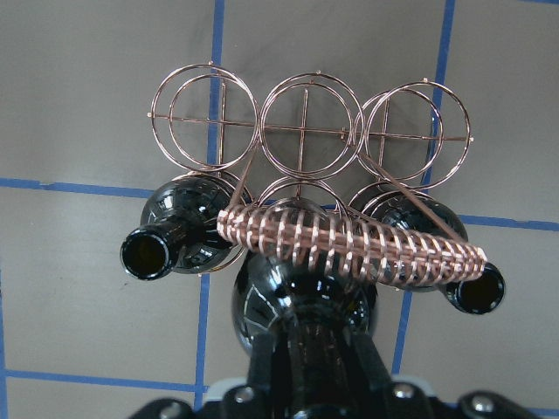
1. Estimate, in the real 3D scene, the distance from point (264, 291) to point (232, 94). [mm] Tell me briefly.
Around 301 millimetres.
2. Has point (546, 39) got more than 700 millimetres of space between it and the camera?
no
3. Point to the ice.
I can't tell, because I don't see any ice.
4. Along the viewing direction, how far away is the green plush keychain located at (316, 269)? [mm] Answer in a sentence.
No green plush keychain in view, so I can't say.
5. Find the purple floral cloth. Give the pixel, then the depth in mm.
I can't answer that: there isn't a purple floral cloth in the photo.
